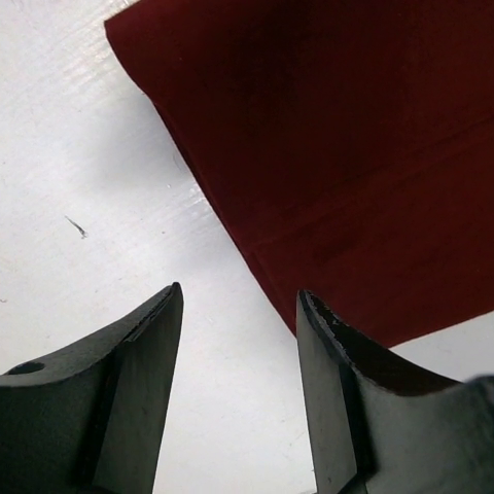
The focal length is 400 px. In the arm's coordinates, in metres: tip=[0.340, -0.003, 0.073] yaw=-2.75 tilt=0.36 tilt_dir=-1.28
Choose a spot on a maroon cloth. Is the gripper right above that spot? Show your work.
Maroon cloth: at (385, 151)
Where the gripper would land: (239, 222)
Error right in the picture ~ 0.067 m
Error up in the picture ~ 0.037 m
Picture right, in the arm's axes = (cos(yaw), sin(yaw)) = (cos(-2.75), sin(-2.75)) = (-0.924, -0.382)
Picture up, in the arm's axes = (-sin(yaw), cos(yaw)) = (0.382, -0.924)
Move = error right * picture right + error up * picture up = 0.067 * (-0.924, -0.382) + 0.037 * (0.382, -0.924) = (-0.048, -0.060) m
New position = tip + move = (0.340, -0.003) + (-0.048, -0.060) = (0.292, -0.063) m
Length of the move = sqrt((-0.048)**2 + (-0.060)**2) = 0.077 m
Lined up (within 0.02 m)? 0.077 >= 0.02, so no
